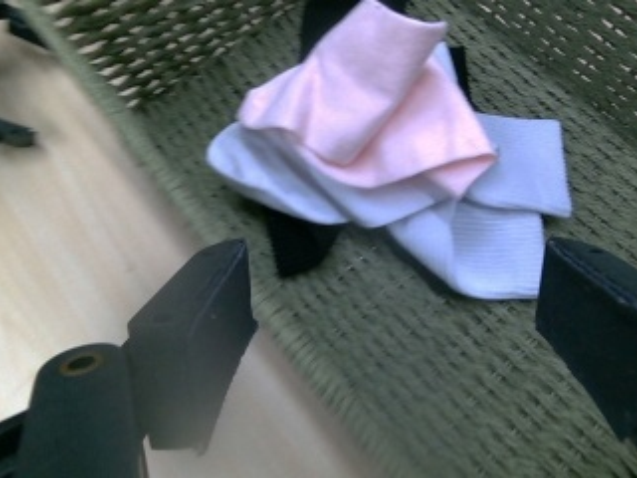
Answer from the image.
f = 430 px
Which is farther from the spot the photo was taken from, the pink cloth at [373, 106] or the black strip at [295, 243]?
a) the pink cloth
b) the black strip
b) the black strip
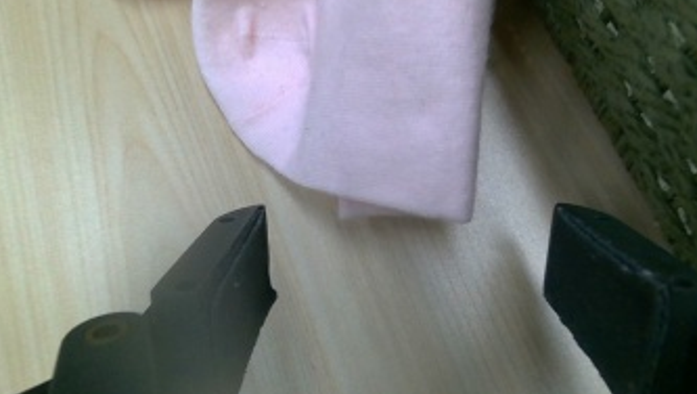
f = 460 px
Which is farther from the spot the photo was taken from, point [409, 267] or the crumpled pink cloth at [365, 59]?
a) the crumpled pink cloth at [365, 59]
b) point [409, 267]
b) point [409, 267]
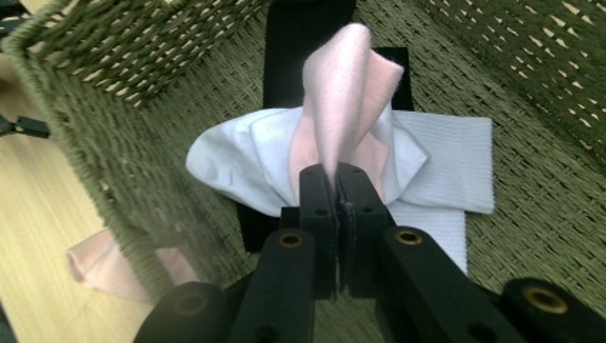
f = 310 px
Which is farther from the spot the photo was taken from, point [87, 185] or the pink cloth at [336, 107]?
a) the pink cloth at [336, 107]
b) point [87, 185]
b) point [87, 185]
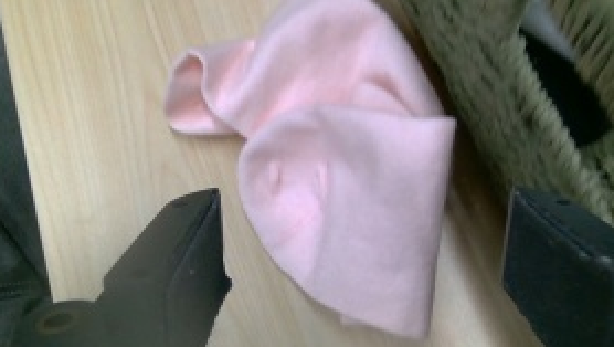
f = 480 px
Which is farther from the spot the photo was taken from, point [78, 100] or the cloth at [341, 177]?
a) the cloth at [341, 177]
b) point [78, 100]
b) point [78, 100]
